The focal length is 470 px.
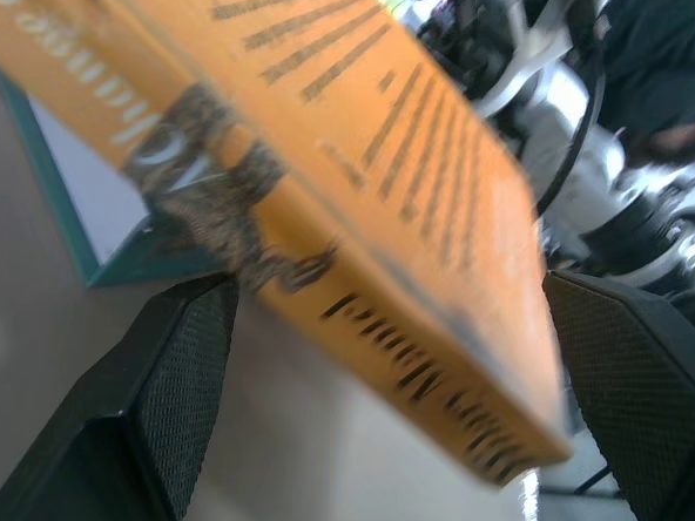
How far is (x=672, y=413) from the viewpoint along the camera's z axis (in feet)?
0.210

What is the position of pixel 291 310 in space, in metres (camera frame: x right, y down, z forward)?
(-0.009, 0.008, 0.075)

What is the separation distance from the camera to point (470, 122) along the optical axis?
192 mm

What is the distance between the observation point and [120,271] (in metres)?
0.121

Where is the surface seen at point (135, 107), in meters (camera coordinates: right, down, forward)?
(-0.031, -0.022, 0.067)

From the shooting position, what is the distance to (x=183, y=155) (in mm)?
69

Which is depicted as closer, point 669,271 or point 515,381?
point 515,381

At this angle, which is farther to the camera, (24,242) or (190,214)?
(24,242)

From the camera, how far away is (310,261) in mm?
75

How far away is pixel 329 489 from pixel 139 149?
0.118 metres

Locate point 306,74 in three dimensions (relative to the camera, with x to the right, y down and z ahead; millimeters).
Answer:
(-9, -42, 104)

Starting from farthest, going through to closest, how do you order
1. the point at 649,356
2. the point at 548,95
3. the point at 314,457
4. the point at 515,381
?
the point at 548,95 > the point at 314,457 > the point at 515,381 > the point at 649,356

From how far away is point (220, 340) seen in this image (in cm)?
9.2

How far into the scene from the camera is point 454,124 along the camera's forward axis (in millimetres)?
175

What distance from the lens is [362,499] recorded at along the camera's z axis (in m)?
0.152

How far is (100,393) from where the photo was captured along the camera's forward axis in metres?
0.060

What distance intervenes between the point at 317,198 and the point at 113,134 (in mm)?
32

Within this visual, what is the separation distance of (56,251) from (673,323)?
134mm

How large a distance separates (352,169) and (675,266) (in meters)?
0.299

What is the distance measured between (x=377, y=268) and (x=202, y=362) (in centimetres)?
3.5

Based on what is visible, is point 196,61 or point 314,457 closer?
point 196,61

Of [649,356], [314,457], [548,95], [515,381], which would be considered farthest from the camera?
[548,95]

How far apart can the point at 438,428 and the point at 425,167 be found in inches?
2.78
